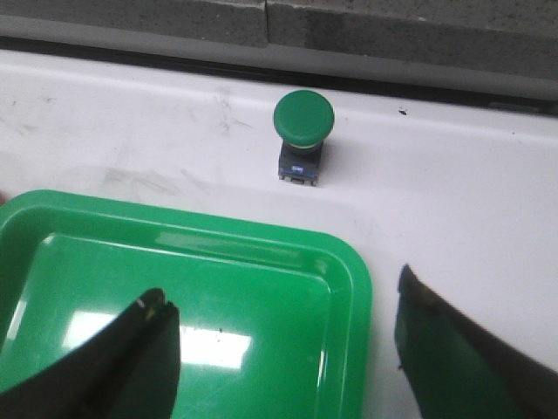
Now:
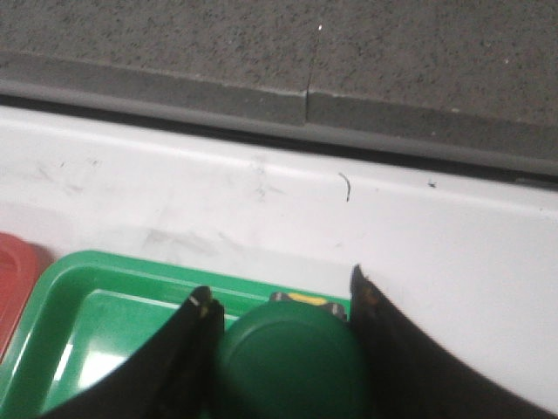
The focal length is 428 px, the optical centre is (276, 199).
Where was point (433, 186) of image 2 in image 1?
[403, 113]
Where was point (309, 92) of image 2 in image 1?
[267, 3]
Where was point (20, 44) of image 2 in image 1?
out of view
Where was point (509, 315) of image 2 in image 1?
[479, 237]
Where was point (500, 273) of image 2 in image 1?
[471, 197]
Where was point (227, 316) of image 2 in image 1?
[192, 251]
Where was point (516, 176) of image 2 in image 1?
[488, 100]
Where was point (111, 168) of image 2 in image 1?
[64, 106]
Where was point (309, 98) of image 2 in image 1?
[269, 11]
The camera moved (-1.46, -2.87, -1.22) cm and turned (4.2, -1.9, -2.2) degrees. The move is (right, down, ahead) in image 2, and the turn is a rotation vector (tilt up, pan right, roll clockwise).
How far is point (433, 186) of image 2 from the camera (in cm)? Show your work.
In image 1: (403, 113)
Lens distortion: small
Corrected for the turn = (403, 113) rotated by (-4.2, 1.9, 2.2) degrees = (420, 150)
Parallax in y = 150 − 186 = -36 px
Pixels from centre = 150 − 199 = -49 px
Depth = (focal length × move down − pixels from centre × move ahead) ÷ parallax = (428 × (-2.87) − (-49) × (-1.22)) ÷ (-36) = (-1228.36 − 59.78) ÷ (-36) = -1288.14 ÷ (-36) = 35.8 cm
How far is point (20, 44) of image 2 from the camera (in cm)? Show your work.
In image 1: out of view, so can't triangulate
Depth by eye ≈ 31.1 cm
